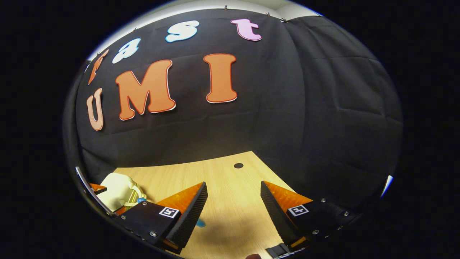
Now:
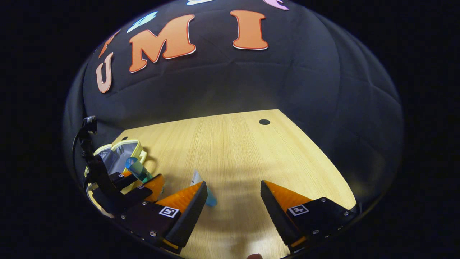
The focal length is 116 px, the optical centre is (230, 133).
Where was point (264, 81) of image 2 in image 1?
[236, 129]
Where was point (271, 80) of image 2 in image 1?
[242, 127]
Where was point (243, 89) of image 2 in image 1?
[219, 138]
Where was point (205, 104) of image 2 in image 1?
[188, 152]
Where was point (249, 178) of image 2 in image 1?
[228, 213]
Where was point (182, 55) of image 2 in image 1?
[165, 111]
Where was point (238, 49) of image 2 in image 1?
[212, 104]
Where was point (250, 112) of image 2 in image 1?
[227, 156]
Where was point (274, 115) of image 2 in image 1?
[247, 158]
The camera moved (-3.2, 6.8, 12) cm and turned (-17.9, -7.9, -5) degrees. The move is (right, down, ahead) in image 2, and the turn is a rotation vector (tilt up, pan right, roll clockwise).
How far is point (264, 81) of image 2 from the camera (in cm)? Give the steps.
In image 1: (236, 129)
Lens distortion: too large to triangulate
Depth: about 50.3 cm
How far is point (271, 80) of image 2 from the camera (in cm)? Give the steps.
In image 1: (242, 127)
Lens distortion: too large to triangulate
Depth: about 49.8 cm
